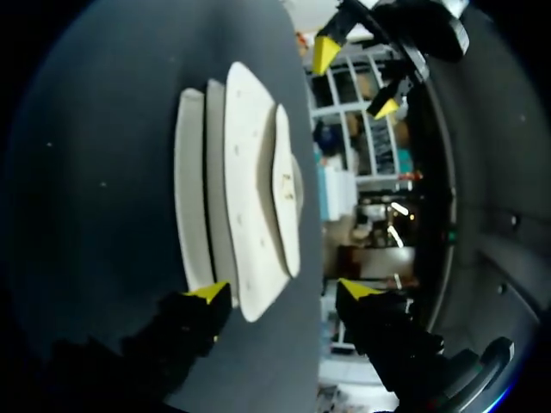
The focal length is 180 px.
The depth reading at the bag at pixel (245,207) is 4.9 in.
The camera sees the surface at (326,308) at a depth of 133.5 in.
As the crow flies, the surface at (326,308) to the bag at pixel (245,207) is 154.7 in.
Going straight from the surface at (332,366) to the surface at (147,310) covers 200.1 in.
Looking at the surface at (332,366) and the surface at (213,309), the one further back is the surface at (332,366).
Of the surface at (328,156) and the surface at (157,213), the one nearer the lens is the surface at (157,213).
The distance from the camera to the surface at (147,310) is 3.7 in.
